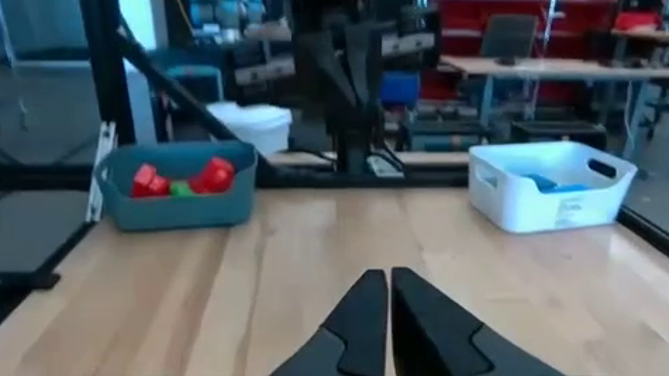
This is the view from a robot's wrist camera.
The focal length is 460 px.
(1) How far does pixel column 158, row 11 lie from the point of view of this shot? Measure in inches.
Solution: The camera is separated from pixel column 158, row 11 by 169.1 inches.
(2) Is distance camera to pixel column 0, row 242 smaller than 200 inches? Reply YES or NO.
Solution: YES.
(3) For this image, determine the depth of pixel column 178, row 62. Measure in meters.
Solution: Pixel column 178, row 62 is at a depth of 2.634 meters.
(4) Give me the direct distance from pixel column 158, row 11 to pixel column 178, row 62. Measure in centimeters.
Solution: The vector from pixel column 158, row 11 to pixel column 178, row 62 has a length of 203.2 centimeters.
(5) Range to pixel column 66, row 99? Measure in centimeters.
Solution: The range from the camera to pixel column 66, row 99 is 414.4 centimeters.
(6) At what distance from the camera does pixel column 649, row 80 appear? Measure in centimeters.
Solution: Pixel column 649, row 80 is at a depth of 318.9 centimeters.
